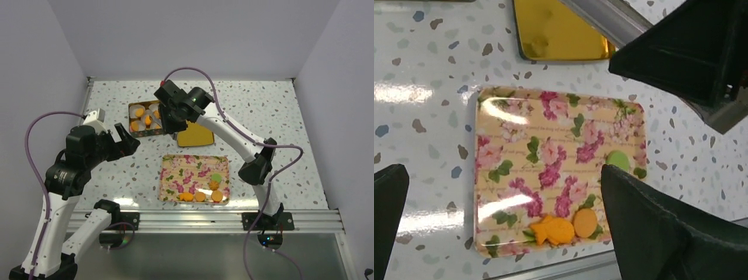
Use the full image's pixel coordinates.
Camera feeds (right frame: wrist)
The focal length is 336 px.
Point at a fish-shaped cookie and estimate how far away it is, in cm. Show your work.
Position in the image: (552, 230)
Edges: (553, 216), (553, 245)
Size in pixels = 245 - 216 = 29 px
Real size ≈ 3.8 cm
Depth = focal length · real size / size in pixels = 336 · 3.8 / 29 = 44.0 cm
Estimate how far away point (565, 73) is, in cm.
50.6
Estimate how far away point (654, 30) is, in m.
0.21
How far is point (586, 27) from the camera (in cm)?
53.4
